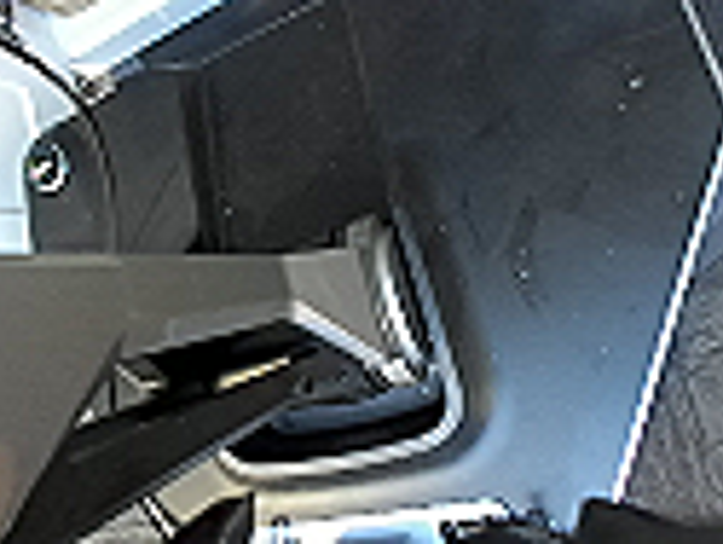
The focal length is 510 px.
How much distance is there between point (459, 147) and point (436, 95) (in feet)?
0.161

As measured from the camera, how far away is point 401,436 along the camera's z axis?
0.382 meters

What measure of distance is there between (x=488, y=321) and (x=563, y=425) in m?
0.088

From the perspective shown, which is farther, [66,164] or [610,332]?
[66,164]

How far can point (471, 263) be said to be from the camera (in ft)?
1.281

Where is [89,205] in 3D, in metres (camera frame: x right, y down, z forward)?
(-0.289, -0.071, 0.521)

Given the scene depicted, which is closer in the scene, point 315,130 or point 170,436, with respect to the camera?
point 170,436

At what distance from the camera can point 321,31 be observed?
0.500 meters

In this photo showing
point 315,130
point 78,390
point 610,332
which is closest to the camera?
point 78,390

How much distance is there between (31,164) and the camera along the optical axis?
1.752 feet

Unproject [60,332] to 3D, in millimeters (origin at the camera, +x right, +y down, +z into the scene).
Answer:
(-75, 15, 121)

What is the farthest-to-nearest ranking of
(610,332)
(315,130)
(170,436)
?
(315,130) → (610,332) → (170,436)

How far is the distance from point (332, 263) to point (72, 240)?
383 mm

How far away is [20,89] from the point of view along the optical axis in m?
0.671

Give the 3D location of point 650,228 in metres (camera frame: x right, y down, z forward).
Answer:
(0.197, -0.030, 0.356)

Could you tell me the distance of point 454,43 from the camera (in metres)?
0.413

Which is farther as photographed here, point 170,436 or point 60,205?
point 60,205

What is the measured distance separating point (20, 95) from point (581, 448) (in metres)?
0.787

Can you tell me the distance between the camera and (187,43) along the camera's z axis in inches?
31.32

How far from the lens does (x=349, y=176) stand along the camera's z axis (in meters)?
0.457

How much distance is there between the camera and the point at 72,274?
5.10 inches

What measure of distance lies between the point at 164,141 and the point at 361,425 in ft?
1.101

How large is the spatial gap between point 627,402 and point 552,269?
10.2 centimetres
